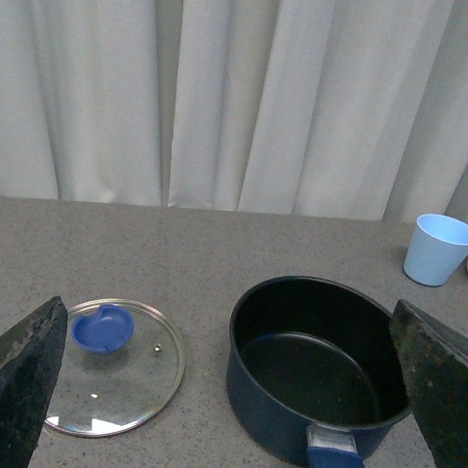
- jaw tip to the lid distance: 0.34 metres
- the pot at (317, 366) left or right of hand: right
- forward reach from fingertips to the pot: 0.22 metres
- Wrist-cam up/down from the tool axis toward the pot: down
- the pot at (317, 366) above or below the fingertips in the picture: below
